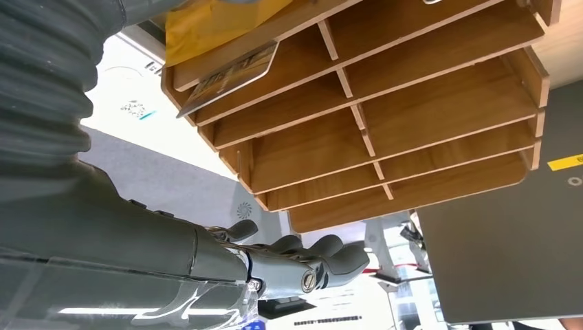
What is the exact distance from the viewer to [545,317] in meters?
0.249

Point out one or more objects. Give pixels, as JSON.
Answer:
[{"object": "card", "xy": [229, 76]}]
